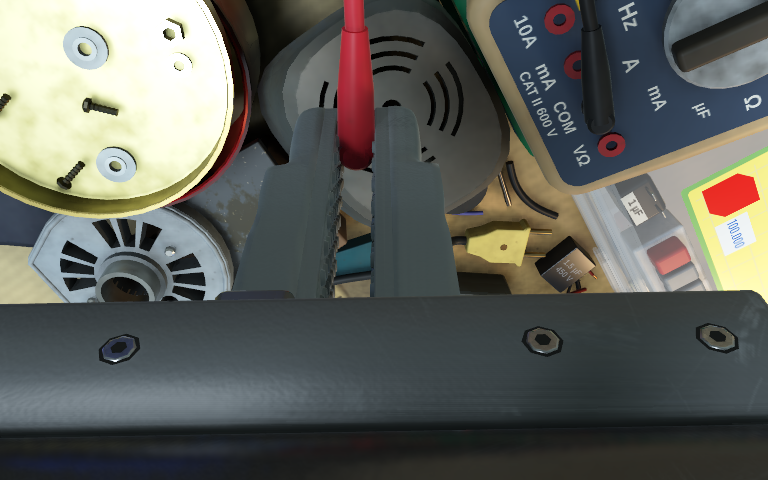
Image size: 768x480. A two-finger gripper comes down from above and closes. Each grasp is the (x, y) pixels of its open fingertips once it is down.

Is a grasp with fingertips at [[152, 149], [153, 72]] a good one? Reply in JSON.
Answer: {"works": false, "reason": "misses"}

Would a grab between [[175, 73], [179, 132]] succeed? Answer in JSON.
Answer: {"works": false, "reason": "misses"}

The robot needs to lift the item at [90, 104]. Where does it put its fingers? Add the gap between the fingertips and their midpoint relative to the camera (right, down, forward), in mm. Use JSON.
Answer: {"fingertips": [[99, 73], [107, 132]], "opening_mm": 29, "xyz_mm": [-129, -63, 280]}

